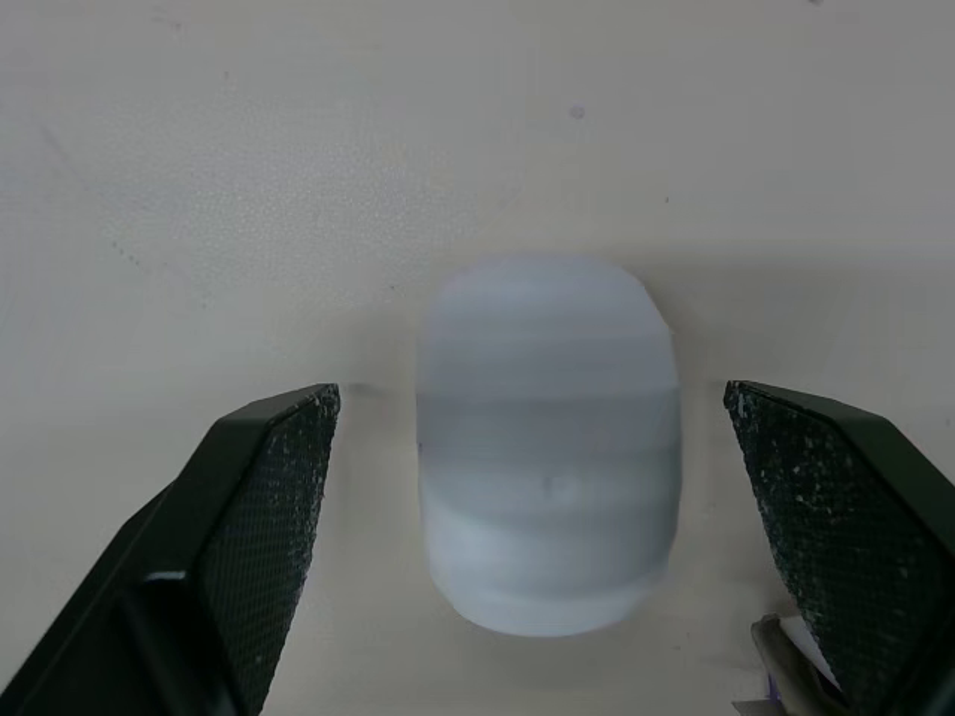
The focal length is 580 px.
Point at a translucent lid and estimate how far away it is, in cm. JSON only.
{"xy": [548, 509], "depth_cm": 8.6}
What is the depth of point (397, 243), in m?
0.122
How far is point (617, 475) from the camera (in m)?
0.088
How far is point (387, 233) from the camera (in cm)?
12.1
